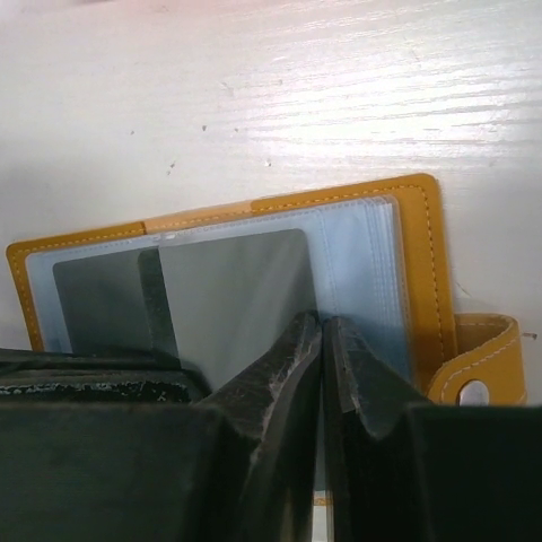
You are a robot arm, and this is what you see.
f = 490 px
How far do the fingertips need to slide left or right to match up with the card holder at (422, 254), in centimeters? right 2.9 cm
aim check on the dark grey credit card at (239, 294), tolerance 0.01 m nope
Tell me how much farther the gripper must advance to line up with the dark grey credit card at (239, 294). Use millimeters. 12 mm
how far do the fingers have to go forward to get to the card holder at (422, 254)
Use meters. 0.011 m
